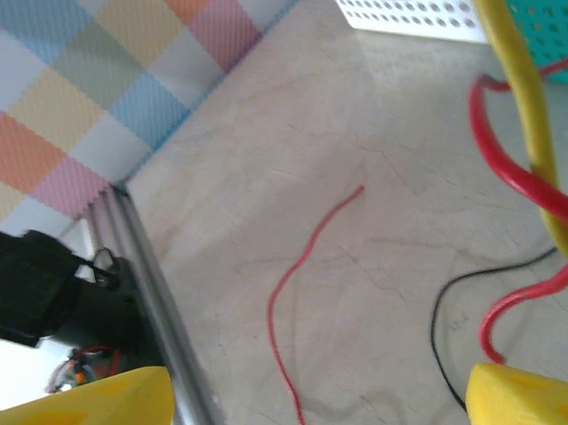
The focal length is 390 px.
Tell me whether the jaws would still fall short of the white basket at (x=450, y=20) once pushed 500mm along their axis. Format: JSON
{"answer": false}

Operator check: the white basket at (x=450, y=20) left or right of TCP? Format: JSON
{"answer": "right"}

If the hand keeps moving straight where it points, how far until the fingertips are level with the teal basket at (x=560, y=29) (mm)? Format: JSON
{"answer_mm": 174}

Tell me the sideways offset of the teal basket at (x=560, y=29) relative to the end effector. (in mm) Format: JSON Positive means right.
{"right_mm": 134}

